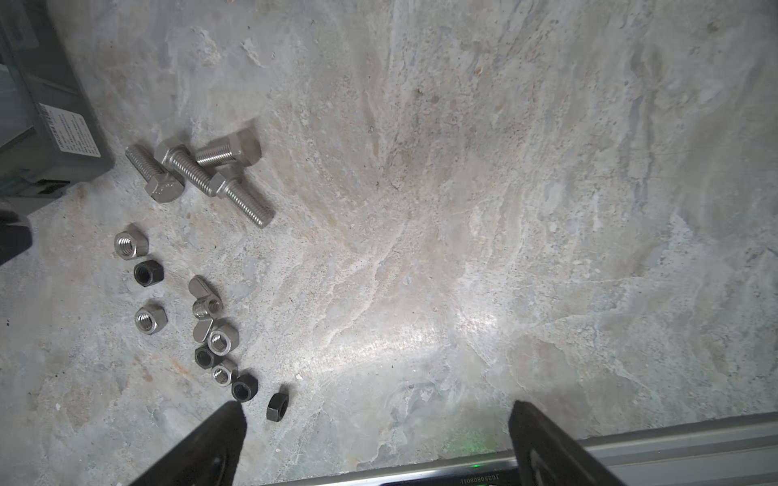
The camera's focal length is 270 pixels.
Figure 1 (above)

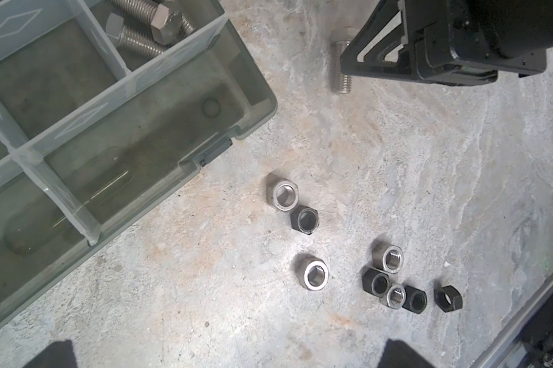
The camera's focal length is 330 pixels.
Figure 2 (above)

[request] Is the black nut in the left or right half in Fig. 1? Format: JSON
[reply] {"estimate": "left"}
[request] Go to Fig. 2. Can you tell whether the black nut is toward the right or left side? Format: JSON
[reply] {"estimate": "right"}
